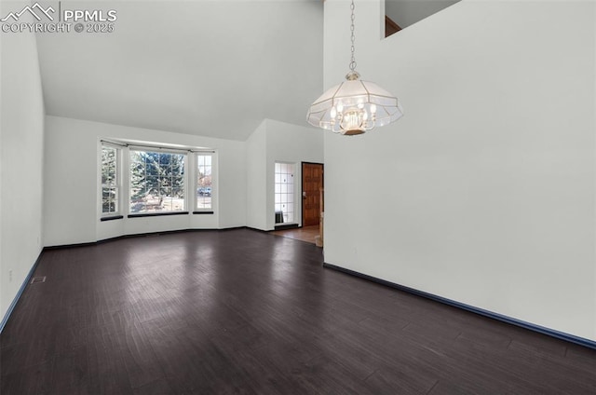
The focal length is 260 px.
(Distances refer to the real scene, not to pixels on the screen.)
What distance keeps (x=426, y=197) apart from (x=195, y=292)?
288cm

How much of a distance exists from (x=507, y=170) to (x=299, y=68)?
4713 mm

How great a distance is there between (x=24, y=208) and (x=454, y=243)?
4.88 m

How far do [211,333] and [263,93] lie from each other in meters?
5.29

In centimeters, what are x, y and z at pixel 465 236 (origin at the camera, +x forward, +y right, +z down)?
(260, 170, 39)

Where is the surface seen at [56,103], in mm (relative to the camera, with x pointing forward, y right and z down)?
(4711, -4452, -1724)

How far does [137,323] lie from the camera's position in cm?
230

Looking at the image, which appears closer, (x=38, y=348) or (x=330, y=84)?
(x=38, y=348)

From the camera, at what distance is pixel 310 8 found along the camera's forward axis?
15.3 ft

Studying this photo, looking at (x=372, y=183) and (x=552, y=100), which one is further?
(x=372, y=183)

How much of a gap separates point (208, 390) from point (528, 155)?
305cm

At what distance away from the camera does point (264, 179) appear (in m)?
7.00

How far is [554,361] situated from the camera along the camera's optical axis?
1.82 m

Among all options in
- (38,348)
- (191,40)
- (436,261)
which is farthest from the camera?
(191,40)

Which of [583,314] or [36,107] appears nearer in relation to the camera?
[583,314]

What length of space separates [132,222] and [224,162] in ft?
9.05

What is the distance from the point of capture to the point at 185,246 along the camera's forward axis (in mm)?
5406

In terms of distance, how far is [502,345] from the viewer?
201 cm

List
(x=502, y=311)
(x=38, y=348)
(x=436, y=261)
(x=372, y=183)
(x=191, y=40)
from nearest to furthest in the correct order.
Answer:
1. (x=38, y=348)
2. (x=502, y=311)
3. (x=436, y=261)
4. (x=372, y=183)
5. (x=191, y=40)

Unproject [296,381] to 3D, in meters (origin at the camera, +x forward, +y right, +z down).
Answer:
(1.61, -0.01, 1.16)

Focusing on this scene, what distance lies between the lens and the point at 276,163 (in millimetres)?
7301

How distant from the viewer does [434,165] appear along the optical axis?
9.25 feet

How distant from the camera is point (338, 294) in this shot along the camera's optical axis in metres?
2.97
